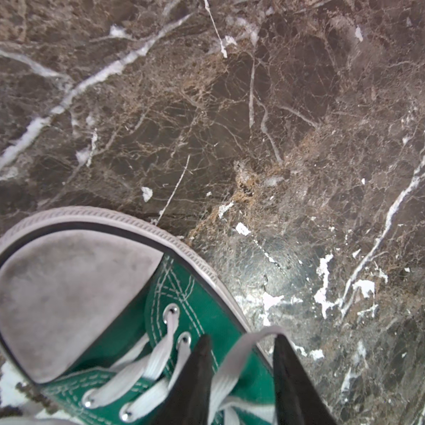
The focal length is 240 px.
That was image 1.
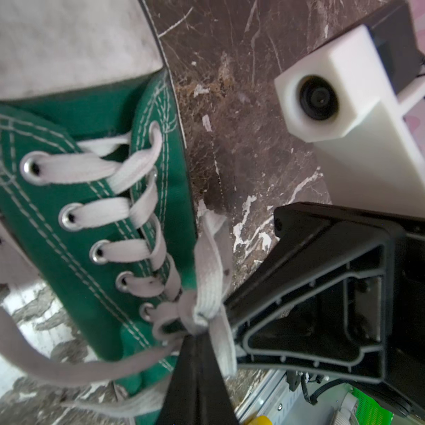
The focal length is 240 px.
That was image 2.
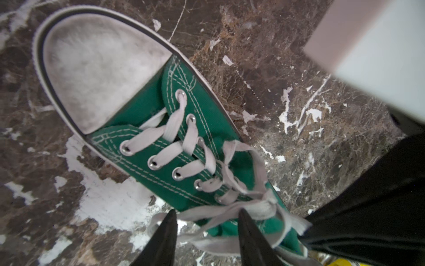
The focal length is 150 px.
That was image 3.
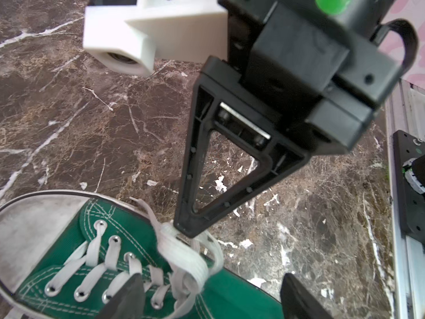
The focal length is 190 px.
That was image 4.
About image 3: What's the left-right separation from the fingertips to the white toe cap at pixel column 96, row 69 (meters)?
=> 0.06 to the left
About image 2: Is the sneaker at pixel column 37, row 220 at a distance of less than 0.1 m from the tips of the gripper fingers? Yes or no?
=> yes
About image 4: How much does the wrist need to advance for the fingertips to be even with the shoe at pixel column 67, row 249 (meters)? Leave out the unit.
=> 0.04
